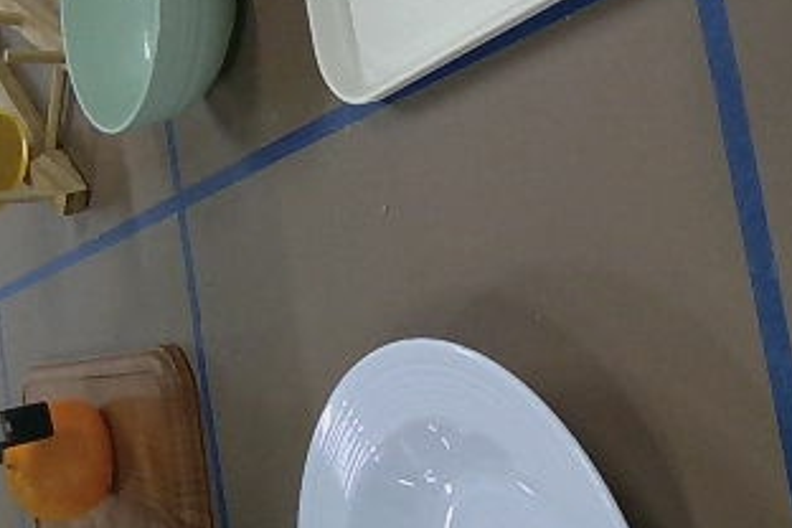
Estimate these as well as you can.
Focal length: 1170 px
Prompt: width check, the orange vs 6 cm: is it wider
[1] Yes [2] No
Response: 1

